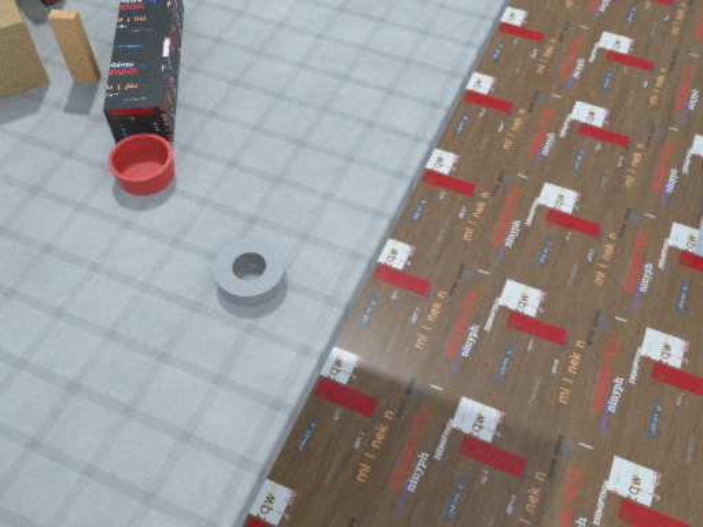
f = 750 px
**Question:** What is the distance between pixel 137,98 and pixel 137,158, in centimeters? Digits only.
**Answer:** 6.4

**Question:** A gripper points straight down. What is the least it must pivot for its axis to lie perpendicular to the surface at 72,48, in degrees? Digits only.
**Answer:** 90

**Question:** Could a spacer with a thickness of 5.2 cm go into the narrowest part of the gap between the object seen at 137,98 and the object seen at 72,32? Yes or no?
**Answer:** No

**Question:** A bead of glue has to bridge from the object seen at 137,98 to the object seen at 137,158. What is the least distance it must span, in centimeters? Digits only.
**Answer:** 1.2

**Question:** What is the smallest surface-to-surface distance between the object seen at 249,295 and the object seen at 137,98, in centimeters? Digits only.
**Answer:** 17.0

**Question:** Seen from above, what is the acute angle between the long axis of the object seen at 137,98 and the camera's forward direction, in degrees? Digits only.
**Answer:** 4

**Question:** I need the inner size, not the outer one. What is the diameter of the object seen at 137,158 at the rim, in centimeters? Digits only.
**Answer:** 5.8

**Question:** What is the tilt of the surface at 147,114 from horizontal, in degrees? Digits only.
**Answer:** 89

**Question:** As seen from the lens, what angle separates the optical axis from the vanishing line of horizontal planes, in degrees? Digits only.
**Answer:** 56

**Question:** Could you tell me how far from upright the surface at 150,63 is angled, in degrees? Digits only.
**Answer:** 90

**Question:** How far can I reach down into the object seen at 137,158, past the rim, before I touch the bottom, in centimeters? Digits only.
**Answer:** 2.4

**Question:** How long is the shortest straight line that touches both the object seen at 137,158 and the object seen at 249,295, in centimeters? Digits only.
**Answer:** 11.3

